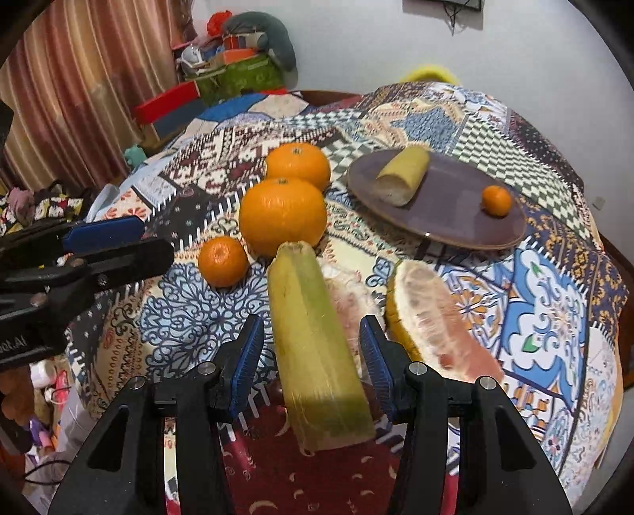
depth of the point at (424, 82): 16.6 in
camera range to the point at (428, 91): 14.8 in
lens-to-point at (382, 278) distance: 6.7 in
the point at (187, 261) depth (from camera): 7.3 in
